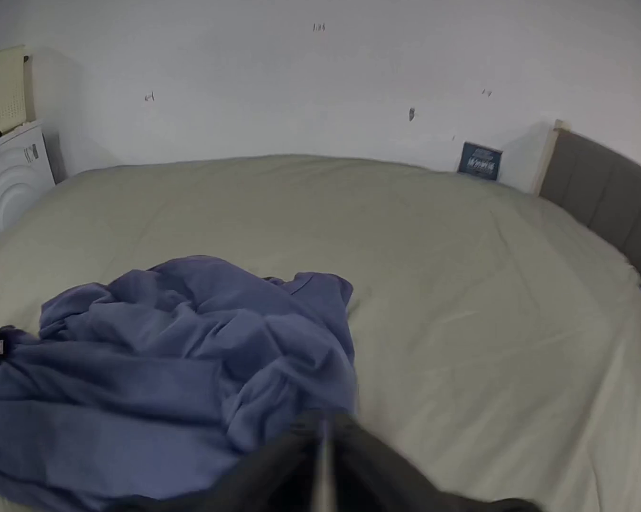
### Which has more distance from the camera: the spot at (344, 111) or the spot at (459, 434)? Return JSON.
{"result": "spot at (344, 111)"}

### Relative to the spot at (450, 297), how far back does the spot at (375, 61) sit? Use millimetres. Return JSON.
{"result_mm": 437}

### Say the depth of the spot at (304, 238). Use millimetres. Return JSON.
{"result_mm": 403}

### Depth reading at the spot at (259, 173)? Use millimetres. Return JSON.
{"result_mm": 675}

### What's the camera depth reading for the spot at (313, 228)? Use millimetres. Return JSON.
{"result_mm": 432}

